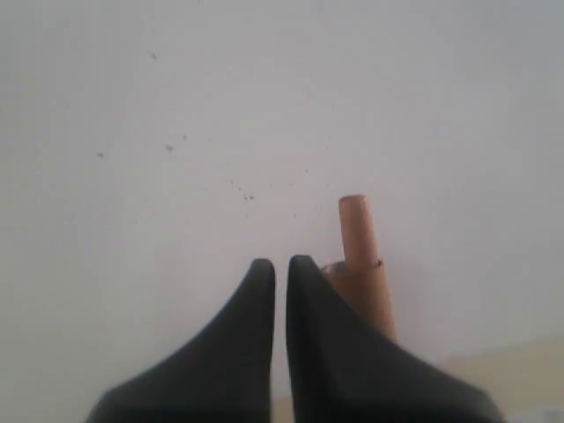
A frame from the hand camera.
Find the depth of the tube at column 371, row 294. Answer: 31.4 centimetres
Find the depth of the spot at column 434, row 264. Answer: 68.5 centimetres
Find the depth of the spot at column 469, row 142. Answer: 68.5 centimetres
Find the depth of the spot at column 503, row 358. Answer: 68.7 centimetres
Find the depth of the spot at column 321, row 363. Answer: 6.6 centimetres
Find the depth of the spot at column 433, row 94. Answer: 67.5 centimetres
